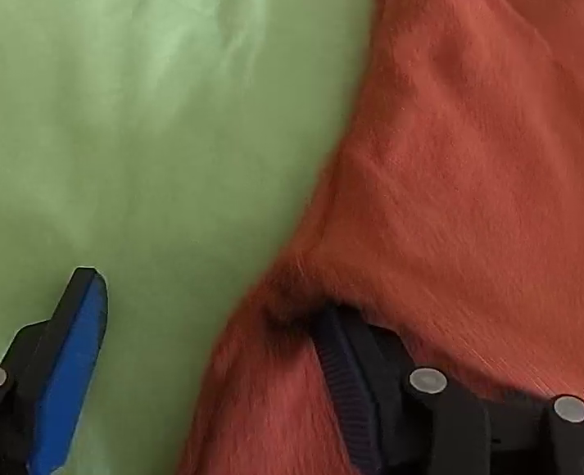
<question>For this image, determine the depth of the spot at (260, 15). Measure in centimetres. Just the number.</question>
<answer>18.2</answer>
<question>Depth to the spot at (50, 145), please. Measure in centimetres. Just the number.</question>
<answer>13.5</answer>
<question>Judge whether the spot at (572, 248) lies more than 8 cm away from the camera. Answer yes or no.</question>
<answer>yes</answer>
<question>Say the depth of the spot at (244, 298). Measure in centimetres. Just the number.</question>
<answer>13.3</answer>
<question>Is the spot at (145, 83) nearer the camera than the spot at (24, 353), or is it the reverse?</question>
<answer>spot at (24, 353)</answer>
